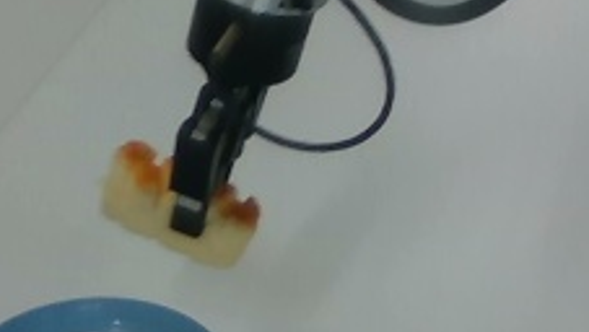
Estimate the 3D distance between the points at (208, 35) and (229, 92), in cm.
3.8
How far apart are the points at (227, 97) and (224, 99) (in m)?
0.004
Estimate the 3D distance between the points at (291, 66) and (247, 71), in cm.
3.2
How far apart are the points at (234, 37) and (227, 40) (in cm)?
0.6
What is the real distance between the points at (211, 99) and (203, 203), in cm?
8.3
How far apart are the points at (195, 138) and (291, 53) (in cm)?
8.0
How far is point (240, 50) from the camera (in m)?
0.974
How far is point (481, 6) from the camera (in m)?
0.845
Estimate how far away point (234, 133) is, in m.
1.021
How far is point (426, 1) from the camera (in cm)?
83.6
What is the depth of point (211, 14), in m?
0.973
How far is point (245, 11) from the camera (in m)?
0.991
